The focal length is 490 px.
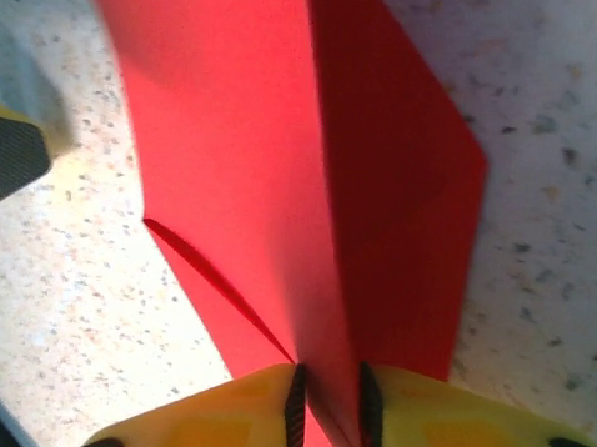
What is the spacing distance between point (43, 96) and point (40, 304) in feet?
0.343

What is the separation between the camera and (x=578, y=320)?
7.4 cm

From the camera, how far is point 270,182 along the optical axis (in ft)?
0.316

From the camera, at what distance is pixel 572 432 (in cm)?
6.2

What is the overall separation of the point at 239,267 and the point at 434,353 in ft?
0.168

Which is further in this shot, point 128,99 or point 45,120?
point 45,120

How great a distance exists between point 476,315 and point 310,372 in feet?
0.113

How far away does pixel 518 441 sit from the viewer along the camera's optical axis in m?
0.061

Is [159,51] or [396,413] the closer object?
[396,413]

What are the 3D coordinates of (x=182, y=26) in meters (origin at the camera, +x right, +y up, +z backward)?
(-0.024, 0.041, -0.102)

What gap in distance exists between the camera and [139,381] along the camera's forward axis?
0.184 meters

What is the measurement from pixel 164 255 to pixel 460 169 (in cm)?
9.6

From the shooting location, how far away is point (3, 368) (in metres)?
0.301

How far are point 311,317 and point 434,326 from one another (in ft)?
0.078

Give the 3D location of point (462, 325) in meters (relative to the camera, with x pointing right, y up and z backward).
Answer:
(0.030, -0.019, -0.088)

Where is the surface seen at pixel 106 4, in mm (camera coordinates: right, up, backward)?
(-49, 57, -126)

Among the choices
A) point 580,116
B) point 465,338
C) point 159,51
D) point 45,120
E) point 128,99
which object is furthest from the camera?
point 45,120

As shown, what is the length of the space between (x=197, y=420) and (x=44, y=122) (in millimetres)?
141

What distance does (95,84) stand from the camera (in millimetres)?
144

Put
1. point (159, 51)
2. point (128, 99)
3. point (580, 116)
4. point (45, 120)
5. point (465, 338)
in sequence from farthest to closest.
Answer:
point (45, 120) → point (128, 99) → point (159, 51) → point (465, 338) → point (580, 116)

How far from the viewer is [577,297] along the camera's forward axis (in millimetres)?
73

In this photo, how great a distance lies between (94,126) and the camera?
15.1 cm

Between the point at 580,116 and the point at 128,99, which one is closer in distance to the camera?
the point at 580,116
